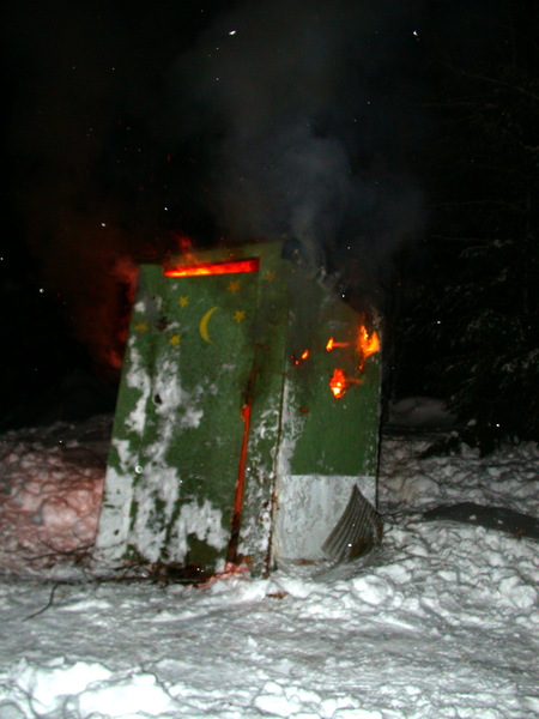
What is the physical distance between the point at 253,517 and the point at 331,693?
5.31 ft

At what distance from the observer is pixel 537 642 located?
3.48m

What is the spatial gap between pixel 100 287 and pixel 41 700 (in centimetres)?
1446

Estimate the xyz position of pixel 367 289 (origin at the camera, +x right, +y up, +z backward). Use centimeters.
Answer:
(111, 80, -606)

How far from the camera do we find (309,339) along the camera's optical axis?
4.68 m

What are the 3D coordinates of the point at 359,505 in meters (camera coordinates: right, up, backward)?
(0.89, -1.43, -5.25)

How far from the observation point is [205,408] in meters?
4.46

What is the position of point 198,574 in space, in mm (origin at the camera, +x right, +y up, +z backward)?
(-558, -1683, -4172)

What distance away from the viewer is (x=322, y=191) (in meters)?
5.73

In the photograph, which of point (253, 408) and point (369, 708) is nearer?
point (369, 708)

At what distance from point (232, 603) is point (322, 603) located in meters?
0.62

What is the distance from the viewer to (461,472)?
7.75 metres

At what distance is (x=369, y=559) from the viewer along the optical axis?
462 centimetres

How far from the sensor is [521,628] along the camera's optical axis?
3693mm

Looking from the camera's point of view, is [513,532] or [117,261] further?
[117,261]

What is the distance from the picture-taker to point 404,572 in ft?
13.9

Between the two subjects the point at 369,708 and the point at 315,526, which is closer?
the point at 369,708

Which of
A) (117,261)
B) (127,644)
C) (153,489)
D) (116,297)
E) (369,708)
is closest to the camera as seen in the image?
(369,708)

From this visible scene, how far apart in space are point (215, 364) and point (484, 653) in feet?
9.18

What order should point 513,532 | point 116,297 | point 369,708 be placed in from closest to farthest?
point 369,708 < point 513,532 < point 116,297

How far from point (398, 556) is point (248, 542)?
1.42 m

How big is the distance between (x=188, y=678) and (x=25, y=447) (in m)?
6.48

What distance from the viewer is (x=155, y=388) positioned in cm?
465
